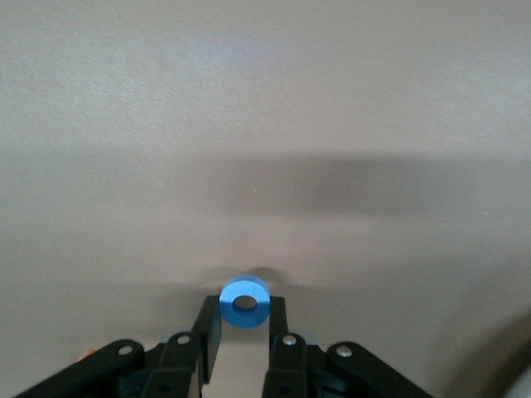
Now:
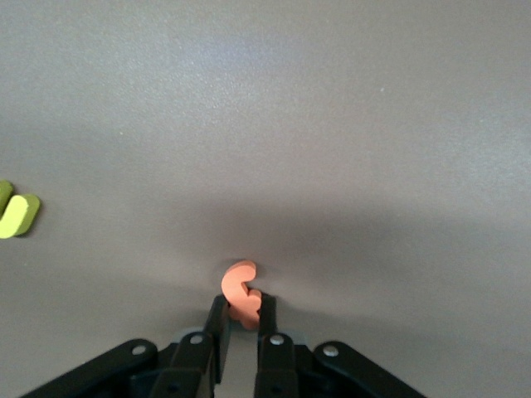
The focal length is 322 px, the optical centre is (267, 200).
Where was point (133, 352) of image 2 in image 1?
on the gripper
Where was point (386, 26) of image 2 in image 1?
[147, 126]
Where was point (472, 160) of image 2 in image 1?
[258, 222]
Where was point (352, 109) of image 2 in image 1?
[140, 202]
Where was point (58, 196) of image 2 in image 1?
out of view
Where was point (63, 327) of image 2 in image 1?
out of view
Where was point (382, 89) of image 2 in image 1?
[160, 180]
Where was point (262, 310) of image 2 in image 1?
on the gripper
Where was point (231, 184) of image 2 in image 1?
[62, 283]
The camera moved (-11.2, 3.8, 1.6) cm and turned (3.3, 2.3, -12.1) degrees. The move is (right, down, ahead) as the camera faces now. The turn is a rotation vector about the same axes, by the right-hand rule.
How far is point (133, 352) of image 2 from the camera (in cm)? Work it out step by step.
Match in image 1: it moves with the camera, so can't triangulate
Depth by eye: about 10.8 cm
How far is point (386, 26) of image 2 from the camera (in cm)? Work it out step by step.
Match in image 1: (147, 126)
Lens distortion: small
Without the rotation = (147, 126) rotated by (-3.3, -2.3, 12.1) degrees = (150, 119)
Shift in x = 150 - 386 = -236 px
Pixels from centre = 150 - 267 = -117 px
Depth = (focal length * move right - pixels from centre * move ahead) / shift = (322 * (-11.2) - (-117) * 1.6) / (-236) = (-3606.4 - (-187.2)) / (-236) = -3419.2 / (-236) = 14.5 cm
